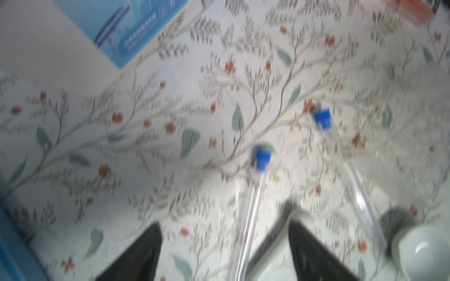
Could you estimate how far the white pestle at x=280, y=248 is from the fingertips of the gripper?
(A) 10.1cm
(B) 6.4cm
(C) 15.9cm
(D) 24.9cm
A
